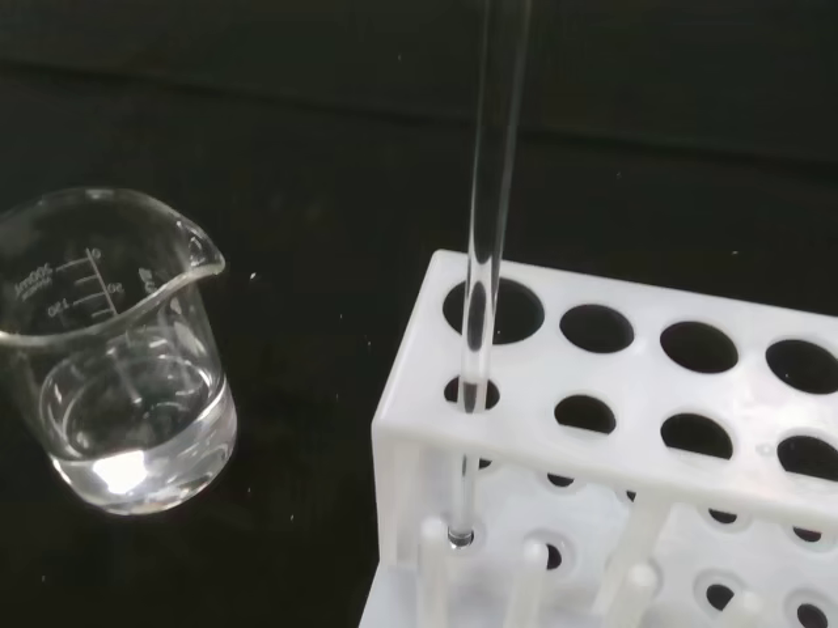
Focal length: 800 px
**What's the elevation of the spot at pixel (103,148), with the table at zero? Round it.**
0 inches

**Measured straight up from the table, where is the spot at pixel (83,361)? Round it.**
3 inches

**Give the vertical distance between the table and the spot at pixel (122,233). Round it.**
3 inches

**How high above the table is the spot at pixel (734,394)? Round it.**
4 inches

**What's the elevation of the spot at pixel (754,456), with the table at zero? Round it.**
4 inches

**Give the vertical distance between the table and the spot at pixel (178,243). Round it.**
3 inches

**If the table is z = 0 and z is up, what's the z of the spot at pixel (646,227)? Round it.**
0 inches

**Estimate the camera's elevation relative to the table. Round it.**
10 inches

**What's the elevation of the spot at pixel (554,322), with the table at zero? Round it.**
3 inches

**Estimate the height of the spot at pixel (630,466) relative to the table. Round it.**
4 inches

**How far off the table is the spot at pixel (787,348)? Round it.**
3 inches

